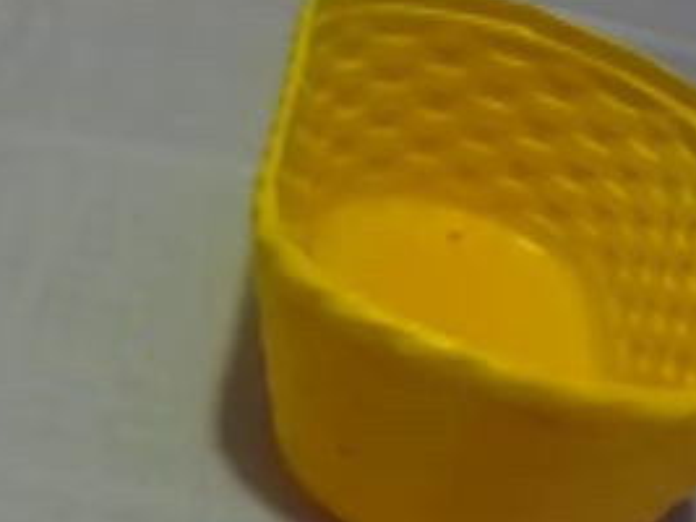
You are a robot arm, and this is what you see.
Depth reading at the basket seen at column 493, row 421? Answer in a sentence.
From the viewpoint of this photo, the basket seen at column 493, row 421 is 0.258m away.
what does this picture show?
a slightly blurry close-up of an empty yellow basket with a textured inside, sitting on a pale grey or white surface.
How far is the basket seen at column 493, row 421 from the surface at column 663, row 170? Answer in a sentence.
The basket seen at column 493, row 421 and the surface at column 663, row 170 sit about 0.201m from each other.
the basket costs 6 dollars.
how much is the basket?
6 dollars
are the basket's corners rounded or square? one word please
rounded
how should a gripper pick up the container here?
pinch it gently by the rim
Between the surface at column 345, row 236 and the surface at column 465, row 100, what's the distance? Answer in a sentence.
The actual distance between the surface at column 345, row 236 and the surface at column 465, row 100 is close to 0.078m.
